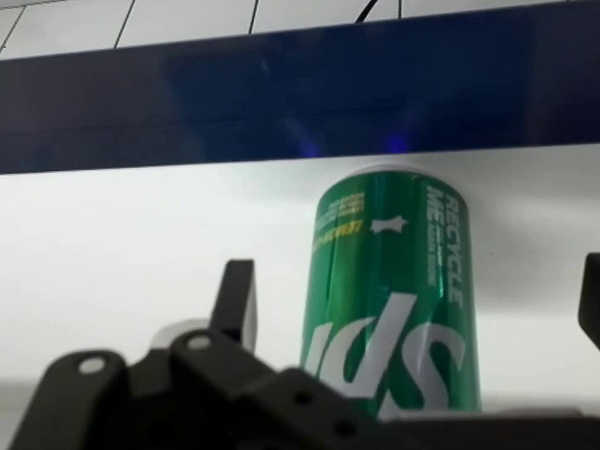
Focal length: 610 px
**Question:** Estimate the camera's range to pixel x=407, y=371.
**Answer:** 6.7 in

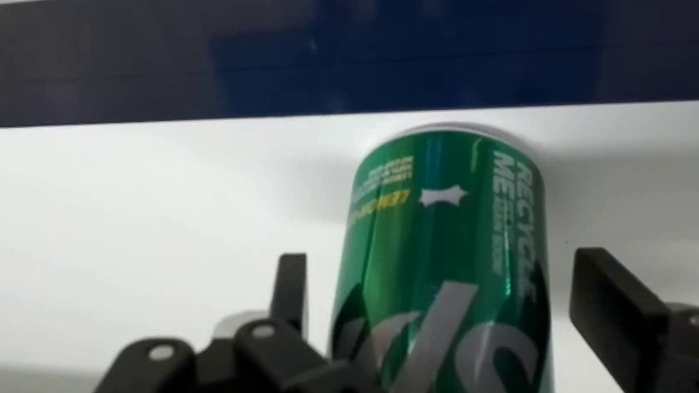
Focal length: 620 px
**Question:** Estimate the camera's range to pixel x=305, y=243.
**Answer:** 9.5 in

